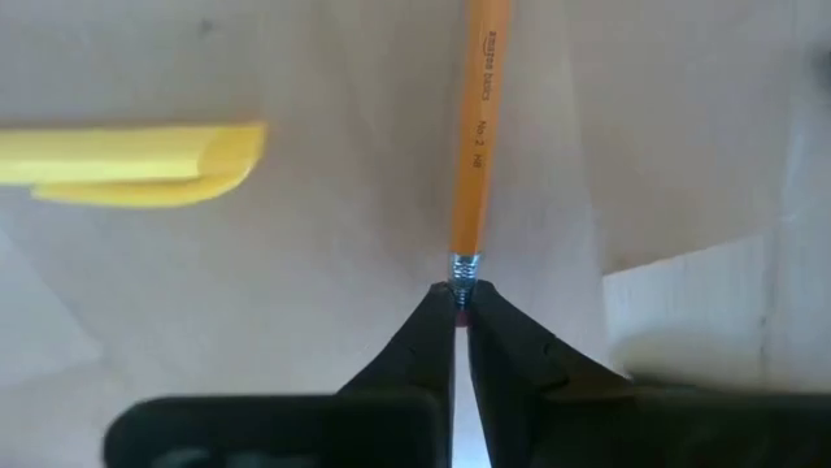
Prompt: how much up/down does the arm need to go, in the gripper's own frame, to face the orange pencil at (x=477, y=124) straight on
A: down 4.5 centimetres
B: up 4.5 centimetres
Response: B

